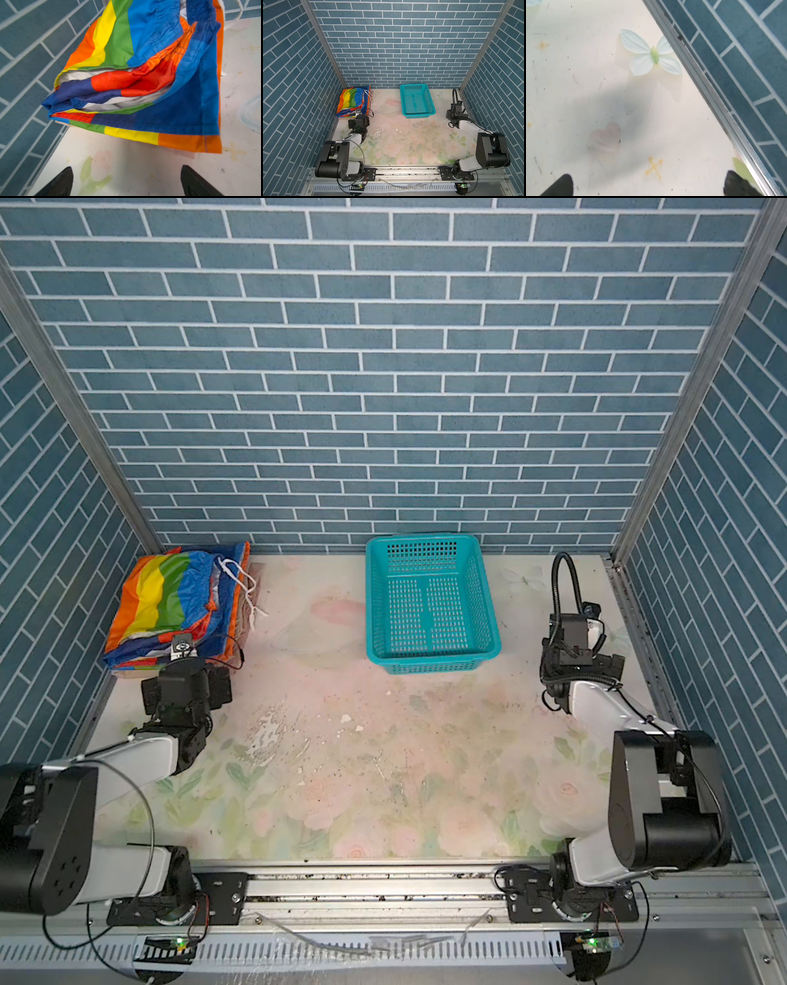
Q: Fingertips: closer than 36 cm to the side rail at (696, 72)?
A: yes
